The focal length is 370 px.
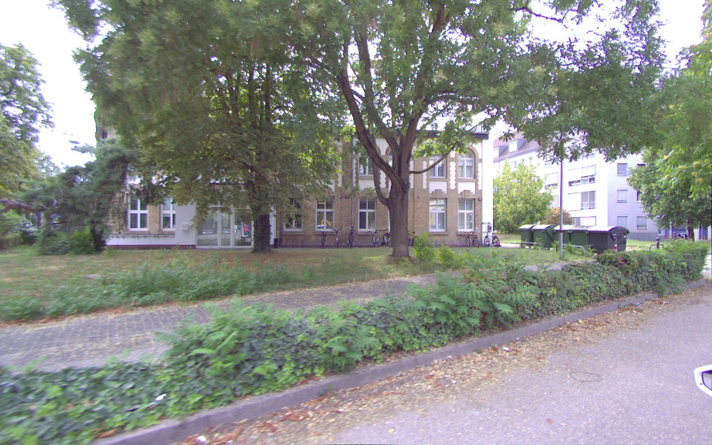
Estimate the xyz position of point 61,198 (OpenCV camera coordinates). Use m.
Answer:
(-13.02, -1.14, 16.00)

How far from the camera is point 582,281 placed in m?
6.09

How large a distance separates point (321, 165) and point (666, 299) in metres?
13.2

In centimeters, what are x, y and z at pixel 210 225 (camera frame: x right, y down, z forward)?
(-955, 4, 2351)

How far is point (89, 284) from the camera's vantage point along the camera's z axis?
23.1 feet

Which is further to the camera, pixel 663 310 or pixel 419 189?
pixel 419 189

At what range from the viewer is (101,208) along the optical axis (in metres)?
16.1

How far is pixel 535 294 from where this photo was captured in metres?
5.38

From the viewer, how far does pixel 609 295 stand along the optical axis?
6665 millimetres

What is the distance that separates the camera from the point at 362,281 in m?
8.01

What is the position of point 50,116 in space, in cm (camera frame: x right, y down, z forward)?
(-2370, -804, 2809)

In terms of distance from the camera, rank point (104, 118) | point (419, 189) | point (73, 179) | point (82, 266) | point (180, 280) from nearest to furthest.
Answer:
point (180, 280), point (104, 118), point (82, 266), point (73, 179), point (419, 189)

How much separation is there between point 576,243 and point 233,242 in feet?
59.9

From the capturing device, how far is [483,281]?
14.4ft

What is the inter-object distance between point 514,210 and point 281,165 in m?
34.0

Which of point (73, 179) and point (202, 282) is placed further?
point (73, 179)

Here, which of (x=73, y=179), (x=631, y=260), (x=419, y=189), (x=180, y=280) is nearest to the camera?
(x=180, y=280)

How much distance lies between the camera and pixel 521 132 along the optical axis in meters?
6.41

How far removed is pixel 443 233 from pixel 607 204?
1189 inches

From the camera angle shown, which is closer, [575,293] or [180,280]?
[575,293]

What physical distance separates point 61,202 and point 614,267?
65.9ft

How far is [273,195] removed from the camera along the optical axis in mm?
11481

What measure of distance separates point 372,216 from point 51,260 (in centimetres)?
1718
